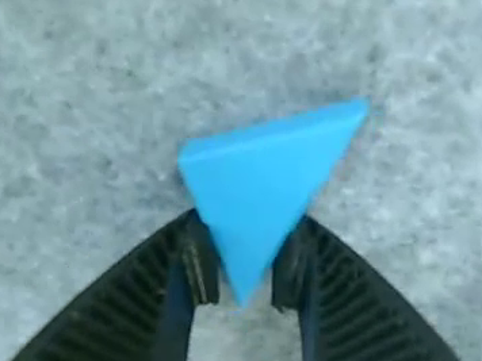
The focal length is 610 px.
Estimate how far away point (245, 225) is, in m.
0.109
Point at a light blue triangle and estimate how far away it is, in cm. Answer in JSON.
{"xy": [266, 177], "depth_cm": 10.4}
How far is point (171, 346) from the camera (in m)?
0.093
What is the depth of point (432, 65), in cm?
10.5
